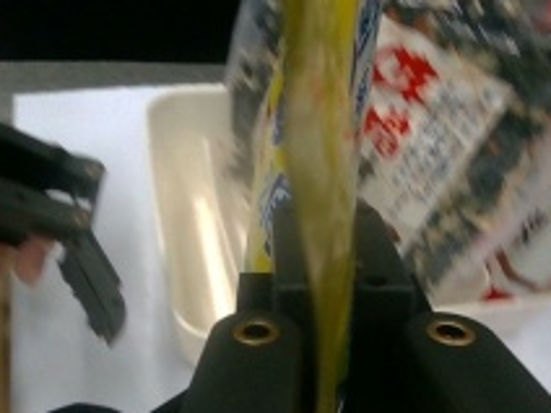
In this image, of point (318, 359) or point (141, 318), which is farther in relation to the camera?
point (141, 318)

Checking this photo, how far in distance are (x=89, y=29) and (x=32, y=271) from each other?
112.1 centimetres

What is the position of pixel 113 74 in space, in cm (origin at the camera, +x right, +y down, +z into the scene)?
(-39.1, -31.9, 135.6)

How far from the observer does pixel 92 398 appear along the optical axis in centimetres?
28.5

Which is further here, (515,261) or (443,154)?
(515,261)

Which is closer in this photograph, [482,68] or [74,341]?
[482,68]

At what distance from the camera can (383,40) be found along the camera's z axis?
0.233 m

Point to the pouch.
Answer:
[323,102]

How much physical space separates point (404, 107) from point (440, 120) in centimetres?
1.6

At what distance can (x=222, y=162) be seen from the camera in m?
0.348

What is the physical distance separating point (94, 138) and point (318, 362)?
375 mm

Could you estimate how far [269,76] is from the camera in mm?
274

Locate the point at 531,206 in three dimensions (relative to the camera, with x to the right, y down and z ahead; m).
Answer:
(0.111, 0.000, 0.248)

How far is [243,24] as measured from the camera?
0.932ft

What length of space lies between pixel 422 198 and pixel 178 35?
1.117m

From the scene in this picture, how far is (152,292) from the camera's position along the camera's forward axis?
13.16 inches

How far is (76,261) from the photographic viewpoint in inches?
8.25

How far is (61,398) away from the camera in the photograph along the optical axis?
28.3 cm
